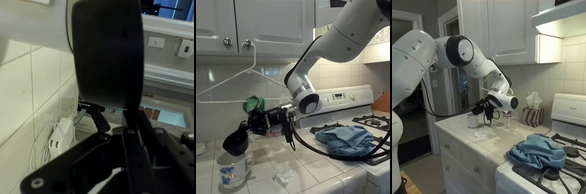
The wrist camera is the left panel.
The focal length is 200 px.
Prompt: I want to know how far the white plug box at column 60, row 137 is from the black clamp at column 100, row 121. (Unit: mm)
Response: I get 221 mm.

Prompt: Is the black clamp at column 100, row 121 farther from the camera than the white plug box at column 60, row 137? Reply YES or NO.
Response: YES

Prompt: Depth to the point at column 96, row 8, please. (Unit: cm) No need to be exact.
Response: 12 cm, roughly.

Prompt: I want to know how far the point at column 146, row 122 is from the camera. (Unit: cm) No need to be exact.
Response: Roughly 14 cm.

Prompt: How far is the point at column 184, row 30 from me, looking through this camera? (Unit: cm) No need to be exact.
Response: 134 cm or so.

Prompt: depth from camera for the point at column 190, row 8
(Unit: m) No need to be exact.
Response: The point at column 190, row 8 sits about 3.74 m away.

